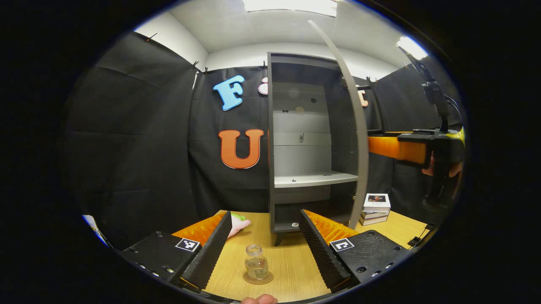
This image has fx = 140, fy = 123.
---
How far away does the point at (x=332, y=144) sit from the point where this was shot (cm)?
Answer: 67.4
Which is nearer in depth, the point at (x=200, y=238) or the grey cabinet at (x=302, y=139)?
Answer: point at (x=200, y=238)
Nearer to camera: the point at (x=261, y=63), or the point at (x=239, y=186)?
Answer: point at (x=239, y=186)
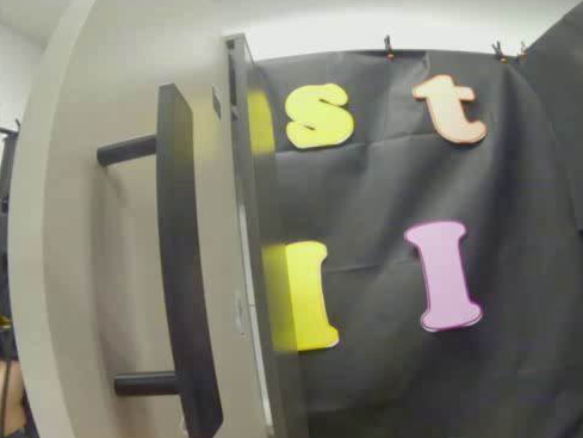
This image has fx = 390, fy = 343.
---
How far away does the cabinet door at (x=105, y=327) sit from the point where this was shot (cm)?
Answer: 13.1
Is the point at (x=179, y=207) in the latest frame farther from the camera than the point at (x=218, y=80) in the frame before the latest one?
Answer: no
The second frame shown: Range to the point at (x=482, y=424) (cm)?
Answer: 74.9
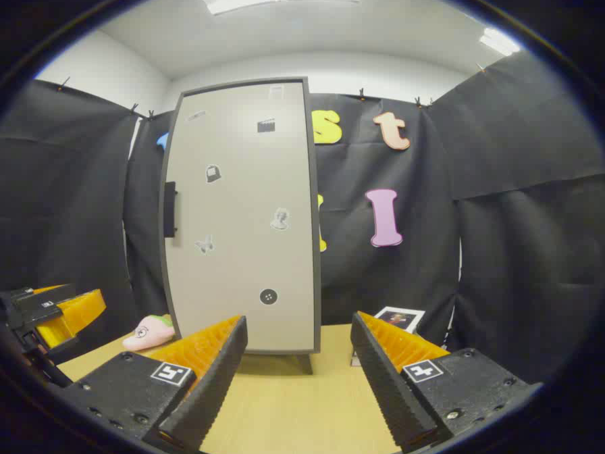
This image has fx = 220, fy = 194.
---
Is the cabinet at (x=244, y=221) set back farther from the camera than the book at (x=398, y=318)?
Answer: no
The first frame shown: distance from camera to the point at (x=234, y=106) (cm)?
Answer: 90.0
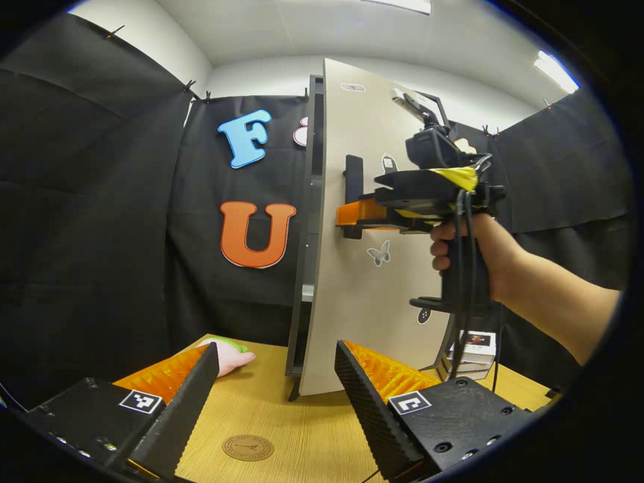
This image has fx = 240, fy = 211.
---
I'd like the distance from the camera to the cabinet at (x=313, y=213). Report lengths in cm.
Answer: 46.3
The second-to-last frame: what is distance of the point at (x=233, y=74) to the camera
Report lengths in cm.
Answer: 120.7
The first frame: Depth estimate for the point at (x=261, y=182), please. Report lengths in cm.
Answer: 85.8
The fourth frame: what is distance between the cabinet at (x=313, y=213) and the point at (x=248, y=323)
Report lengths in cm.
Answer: 65.9
